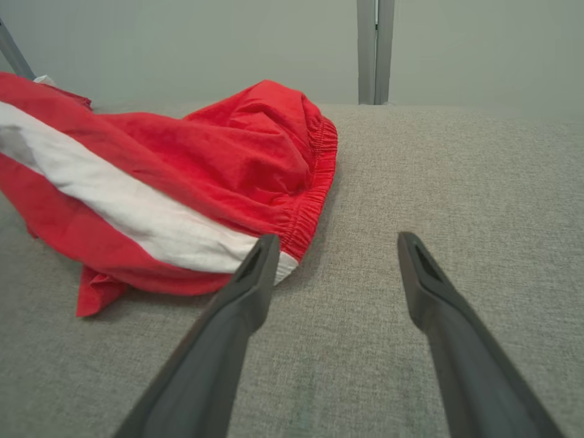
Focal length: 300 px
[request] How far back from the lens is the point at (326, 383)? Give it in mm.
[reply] 137
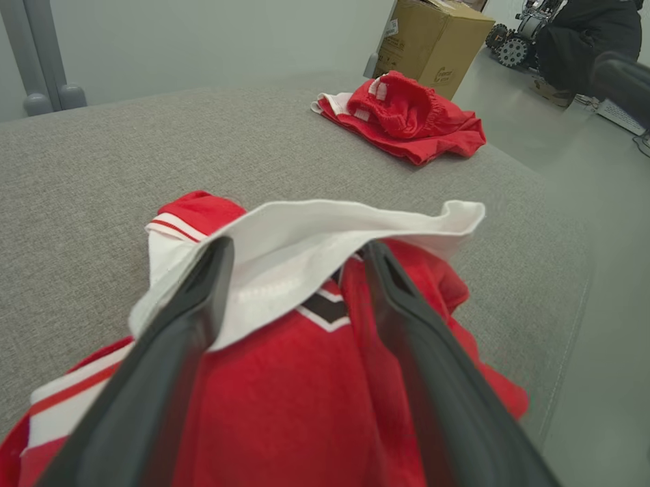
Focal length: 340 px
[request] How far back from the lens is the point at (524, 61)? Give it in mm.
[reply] 2259
